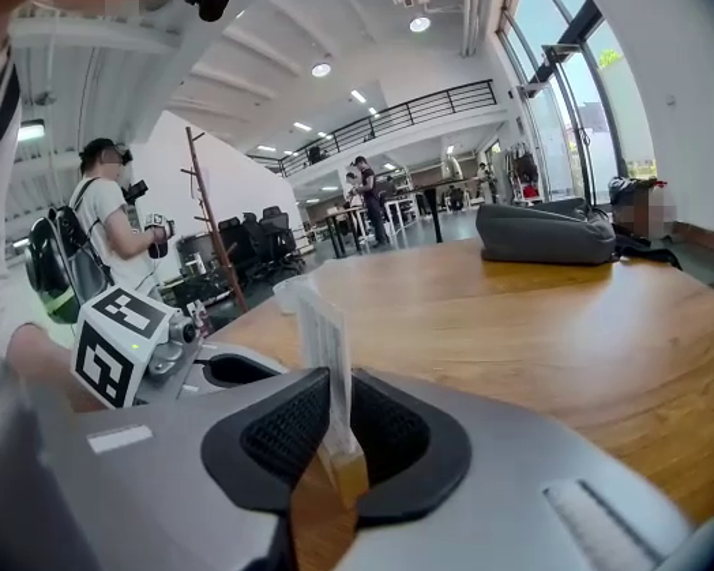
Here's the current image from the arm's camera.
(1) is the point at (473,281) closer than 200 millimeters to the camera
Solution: No
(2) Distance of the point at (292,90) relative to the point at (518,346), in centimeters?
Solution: 710.4 centimeters
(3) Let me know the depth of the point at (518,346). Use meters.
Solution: 0.208 meters
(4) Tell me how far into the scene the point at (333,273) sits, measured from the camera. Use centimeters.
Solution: 72.8 centimeters
